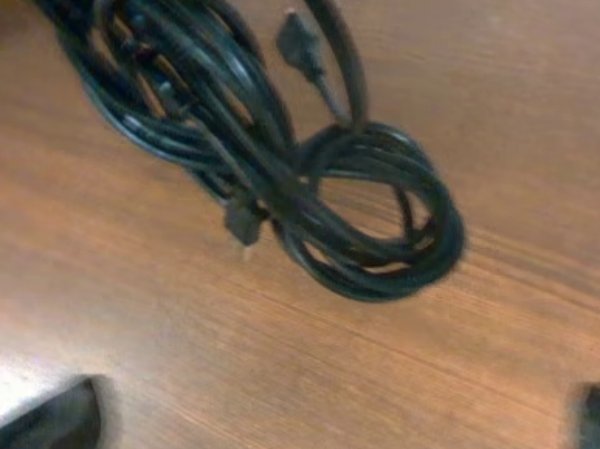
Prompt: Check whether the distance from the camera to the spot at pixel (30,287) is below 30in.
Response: Yep.

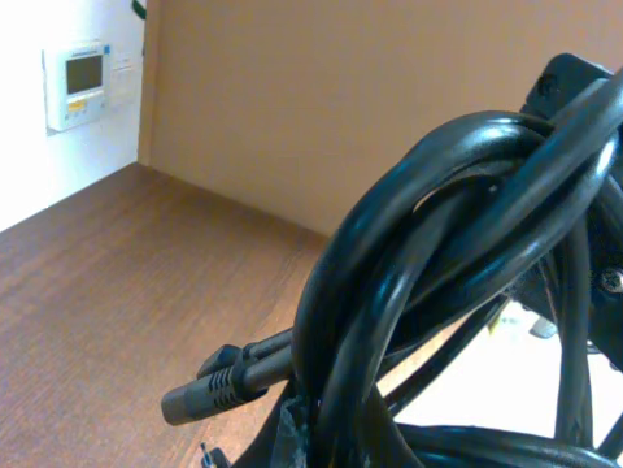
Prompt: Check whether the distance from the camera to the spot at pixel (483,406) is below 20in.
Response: Nope.

